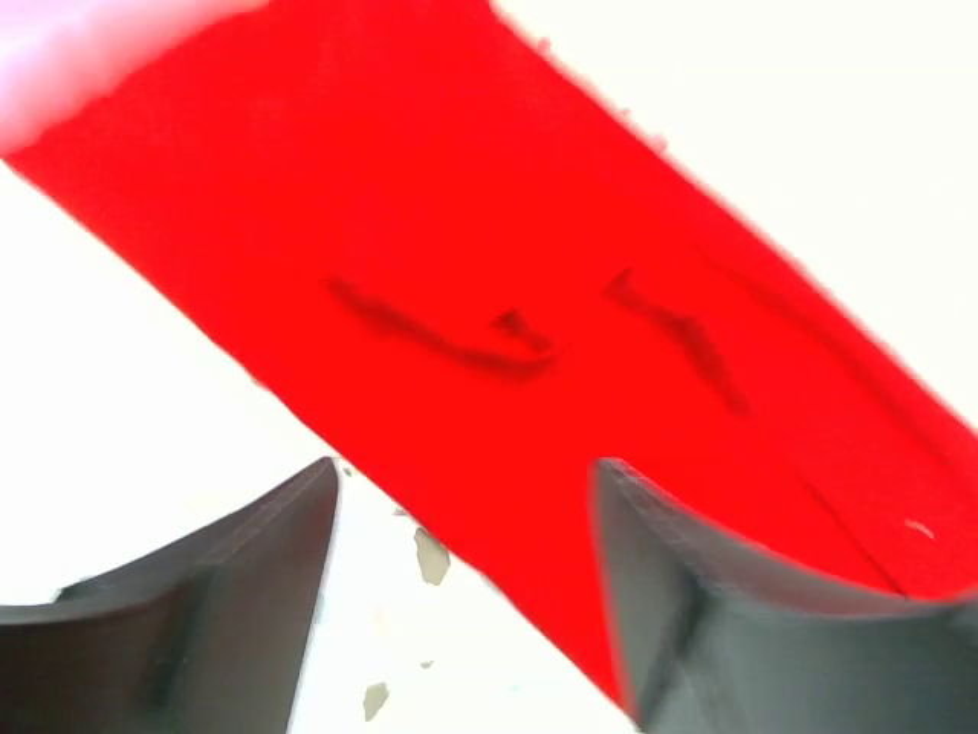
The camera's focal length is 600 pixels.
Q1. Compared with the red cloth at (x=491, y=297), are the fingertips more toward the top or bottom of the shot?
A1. bottom

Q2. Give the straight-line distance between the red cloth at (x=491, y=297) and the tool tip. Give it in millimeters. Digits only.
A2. 144

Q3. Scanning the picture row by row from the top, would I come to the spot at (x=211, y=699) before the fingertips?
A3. no

